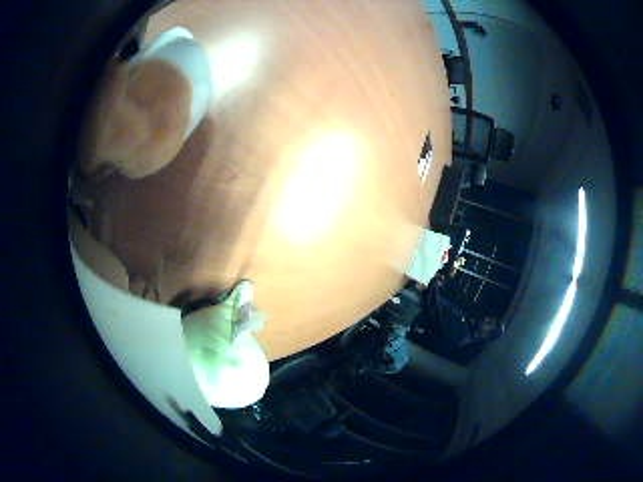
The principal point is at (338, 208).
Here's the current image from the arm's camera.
The camera depth at the point at x=211, y=256 is one hundred fourteen millimetres.
The camera depth at the point at x=240, y=189 is one hundred twenty-three millimetres.
Between the point at x=388, y=227 and the point at x=211, y=256, the distance is four hundred four millimetres.
The distance between the lens and the point at x=328, y=324 is three hundred thirty-seven millimetres.
In camera coordinates, the point at x=266, y=89 has a depth of one hundred eight millimetres.
From the viewpoint, the point at x=388, y=227 is farther than the point at x=378, y=79 by approximately two hundred five millimetres.
The z-distance from the camera to the point at x=238, y=95 is ninety-three millimetres.
